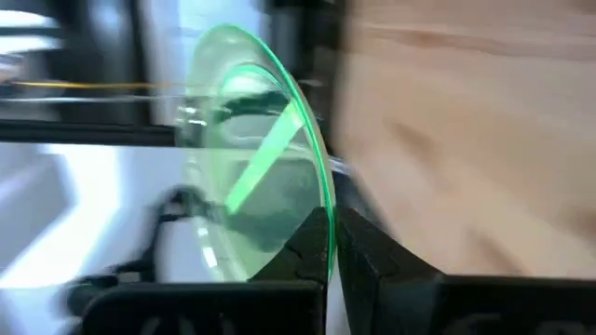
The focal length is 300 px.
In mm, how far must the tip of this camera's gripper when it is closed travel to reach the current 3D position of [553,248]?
144

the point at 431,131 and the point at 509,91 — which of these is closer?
the point at 509,91

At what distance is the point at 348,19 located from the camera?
0.499 metres

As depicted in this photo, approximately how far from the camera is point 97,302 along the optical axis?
36 millimetres

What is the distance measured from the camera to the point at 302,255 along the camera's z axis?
0.068 meters

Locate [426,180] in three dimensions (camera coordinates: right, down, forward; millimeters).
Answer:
(117, 12, 285)

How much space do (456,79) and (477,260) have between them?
0.142 m

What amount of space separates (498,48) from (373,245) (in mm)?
202

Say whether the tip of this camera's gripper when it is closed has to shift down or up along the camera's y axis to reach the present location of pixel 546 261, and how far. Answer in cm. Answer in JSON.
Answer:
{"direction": "down", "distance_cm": 3.4}

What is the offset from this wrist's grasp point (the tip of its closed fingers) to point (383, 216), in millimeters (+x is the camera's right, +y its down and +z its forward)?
(88, 41, 266)

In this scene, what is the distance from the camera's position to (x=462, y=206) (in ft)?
0.780

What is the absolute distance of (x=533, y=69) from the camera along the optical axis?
0.180 m

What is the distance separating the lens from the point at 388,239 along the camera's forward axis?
0.078 metres

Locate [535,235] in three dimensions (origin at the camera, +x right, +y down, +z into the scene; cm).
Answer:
(13.8, 4.0, 17.8)

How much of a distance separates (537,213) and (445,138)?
9.9 centimetres

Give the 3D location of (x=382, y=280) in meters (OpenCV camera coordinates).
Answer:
(0.015, 0.022, 0.059)

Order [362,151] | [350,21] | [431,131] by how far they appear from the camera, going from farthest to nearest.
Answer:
[350,21], [362,151], [431,131]

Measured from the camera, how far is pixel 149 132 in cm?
57.8

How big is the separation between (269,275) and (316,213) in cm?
3.9

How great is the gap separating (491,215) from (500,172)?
0.031 m

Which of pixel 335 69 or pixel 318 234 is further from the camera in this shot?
pixel 335 69

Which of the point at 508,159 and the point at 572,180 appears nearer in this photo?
the point at 572,180

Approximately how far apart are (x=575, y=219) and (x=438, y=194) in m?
0.114

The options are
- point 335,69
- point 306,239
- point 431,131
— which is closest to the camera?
point 306,239

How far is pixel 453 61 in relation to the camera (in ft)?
0.819

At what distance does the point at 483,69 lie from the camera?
217 mm

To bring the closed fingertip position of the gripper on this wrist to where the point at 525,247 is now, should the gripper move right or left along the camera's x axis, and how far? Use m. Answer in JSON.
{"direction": "right", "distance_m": 0.125}
